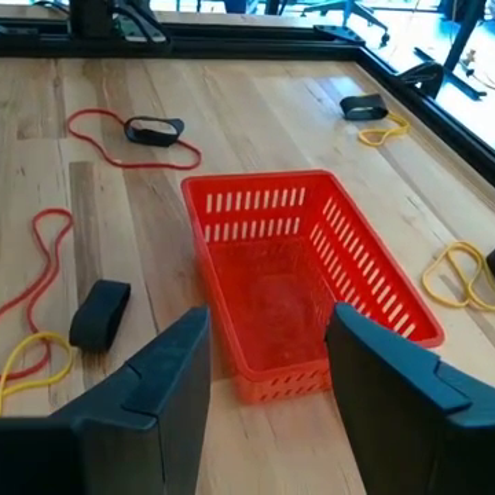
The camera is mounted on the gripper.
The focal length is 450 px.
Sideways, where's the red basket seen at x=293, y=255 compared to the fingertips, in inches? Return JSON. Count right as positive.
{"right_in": 1.3}

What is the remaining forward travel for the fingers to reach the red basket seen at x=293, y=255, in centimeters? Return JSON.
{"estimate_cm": 21.9}

